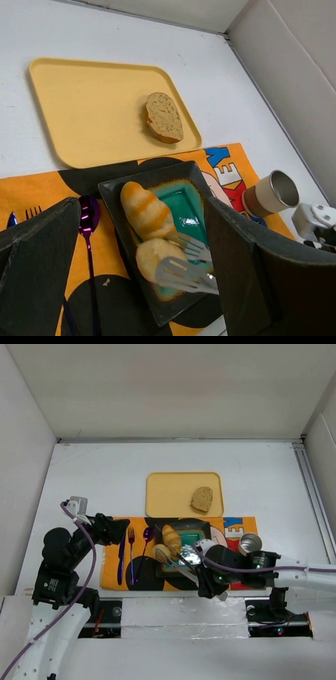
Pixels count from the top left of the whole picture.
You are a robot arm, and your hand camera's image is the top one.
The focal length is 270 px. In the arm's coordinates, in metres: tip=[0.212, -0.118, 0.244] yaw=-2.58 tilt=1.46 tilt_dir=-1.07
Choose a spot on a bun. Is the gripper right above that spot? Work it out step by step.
Bun: at (152, 254)
Where the gripper would land: (55, 277)
Error right in the image: about 0.108 m
Error up in the image: about 0.030 m
Image right, in the arm's axes = (cos(yaw), sin(yaw)) = (cos(-2.58), sin(-2.58)) = (-0.846, -0.533)
Image up, in the arm's axes = (-sin(yaw), cos(yaw)) = (0.533, -0.846)
Move = error right * image right + error up * image up = 0.108 * (-0.846, -0.533) + 0.030 * (0.533, -0.846) = (-0.075, -0.083) m
New position = tip + move = (0.212, -0.118) + (-0.075, -0.083) = (0.137, -0.201) m
Length of the move = sqrt((-0.075)^2 + (-0.083)^2) = 0.112 m
Lined up (within 0.02 m)? 0.112 >= 0.02, so no
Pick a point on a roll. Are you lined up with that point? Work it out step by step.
Roll: at (143, 206)
Where the gripper would land: (55, 277)
Error right in the image: about 0.096 m
Error up in the image: about 0.096 m
Image right, in the arm's axes = (cos(yaw), sin(yaw)) = (cos(-2.58), sin(-2.58)) = (-0.846, -0.533)
Image up, in the arm's axes = (-sin(yaw), cos(yaw)) = (0.533, -0.846)
Move = error right * image right + error up * image up = 0.096 * (-0.846, -0.533) + 0.096 * (0.533, -0.846) = (-0.030, -0.132) m
New position = tip + move = (0.212, -0.118) + (-0.030, -0.132) = (0.182, -0.250) m
Length of the move = sqrt((-0.030)^2 + (-0.132)^2) = 0.135 m
Lined up (within 0.02 m)? 0.135 >= 0.02, so no
